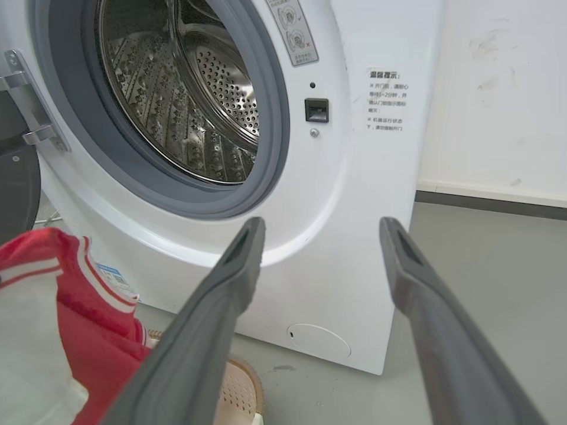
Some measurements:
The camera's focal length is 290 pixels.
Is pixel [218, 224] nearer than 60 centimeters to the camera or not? yes
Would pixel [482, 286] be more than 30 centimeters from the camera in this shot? yes
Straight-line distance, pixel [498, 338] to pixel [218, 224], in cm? Best guess: 57.4 centimeters.
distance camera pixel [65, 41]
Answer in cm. I'd estimate 37.9 centimeters.
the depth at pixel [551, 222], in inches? About 29.0 inches from the camera.
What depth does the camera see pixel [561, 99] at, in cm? Somewhere near 58.9 centimeters.
